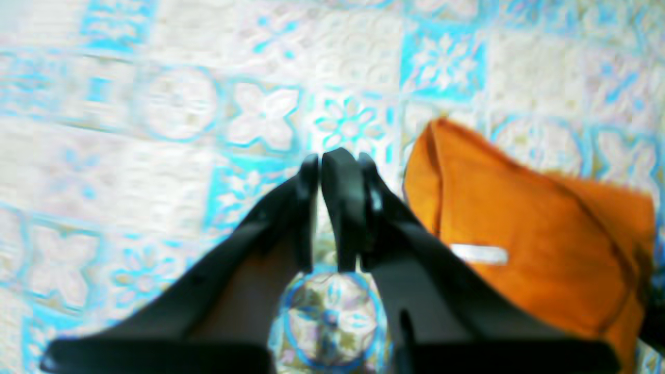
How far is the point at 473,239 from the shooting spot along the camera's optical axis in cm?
24.6

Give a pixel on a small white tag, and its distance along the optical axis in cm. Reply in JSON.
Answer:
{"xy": [479, 253], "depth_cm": 24.4}

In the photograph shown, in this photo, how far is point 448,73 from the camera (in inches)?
10.60

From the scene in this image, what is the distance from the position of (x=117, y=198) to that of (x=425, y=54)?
1.063 feet

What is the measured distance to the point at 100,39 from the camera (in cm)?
29.0

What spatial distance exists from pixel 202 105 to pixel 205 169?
0.213 feet

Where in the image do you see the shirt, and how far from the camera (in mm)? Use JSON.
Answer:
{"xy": [519, 218], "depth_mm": 248}

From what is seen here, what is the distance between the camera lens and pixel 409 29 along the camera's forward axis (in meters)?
0.278

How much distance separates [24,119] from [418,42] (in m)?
0.404

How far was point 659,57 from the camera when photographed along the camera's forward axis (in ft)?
0.862

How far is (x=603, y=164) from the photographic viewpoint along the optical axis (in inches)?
9.90

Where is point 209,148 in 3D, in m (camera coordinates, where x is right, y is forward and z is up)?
(-0.121, 0.267, 0.039)

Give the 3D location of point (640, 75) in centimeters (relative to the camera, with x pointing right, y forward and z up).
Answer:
(28.8, 26.2, 10.9)

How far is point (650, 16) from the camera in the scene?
0.269 metres

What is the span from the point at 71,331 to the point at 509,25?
0.501 meters

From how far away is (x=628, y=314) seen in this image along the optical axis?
230 mm
